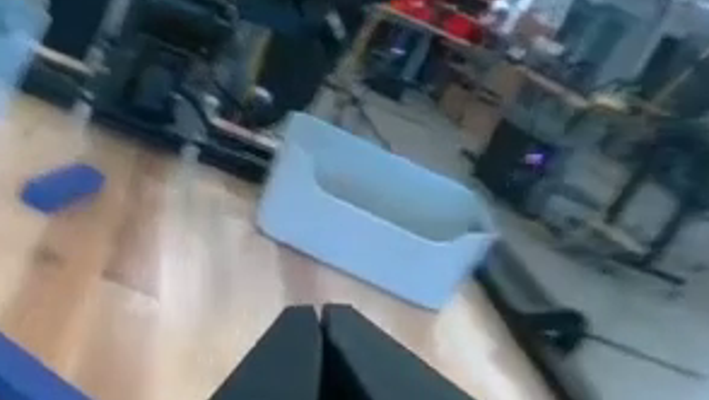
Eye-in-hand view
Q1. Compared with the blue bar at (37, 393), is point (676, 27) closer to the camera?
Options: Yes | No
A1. No

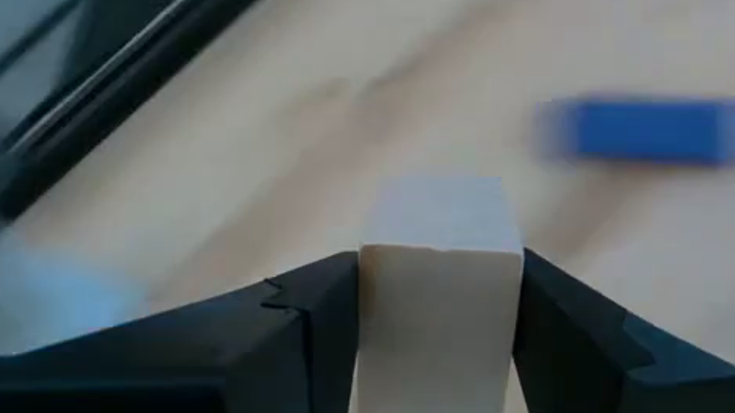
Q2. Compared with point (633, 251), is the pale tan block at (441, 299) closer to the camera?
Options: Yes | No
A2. Yes

